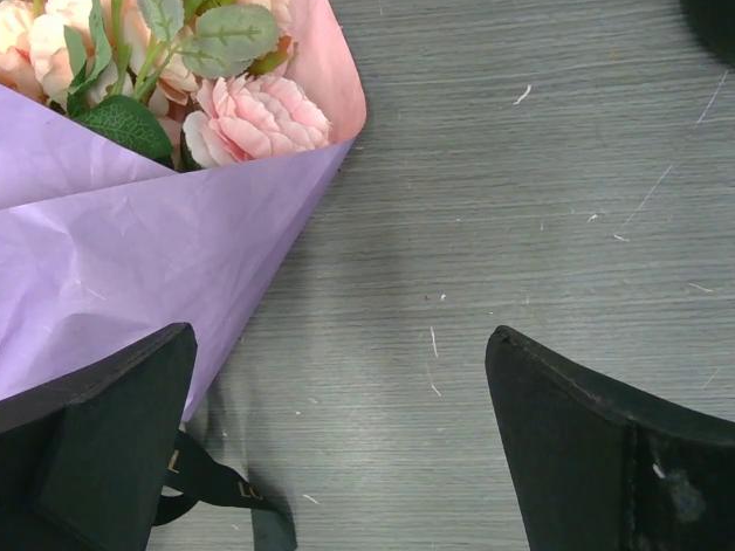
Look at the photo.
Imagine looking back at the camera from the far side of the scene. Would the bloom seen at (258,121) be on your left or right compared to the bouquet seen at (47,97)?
left

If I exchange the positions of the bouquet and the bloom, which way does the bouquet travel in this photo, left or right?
right

